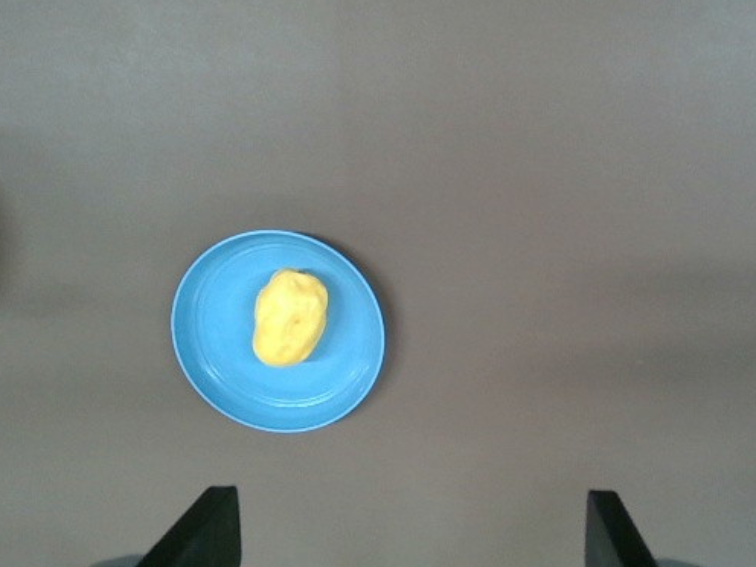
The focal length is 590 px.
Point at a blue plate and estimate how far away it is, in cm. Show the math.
Pixel: (299, 398)
Edge pixels: (201, 255), (354, 408)
Size in pixels = √((354 - 201)² + (408 - 255)²) = 216 px
Physical size ≈ 20.0 cm
Depth = focal length · physical size / size in pixels = 590 · 20.0 / 216 = 54.6 cm
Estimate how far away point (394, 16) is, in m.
0.501
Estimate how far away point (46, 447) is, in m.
0.598
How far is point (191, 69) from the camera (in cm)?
51.1
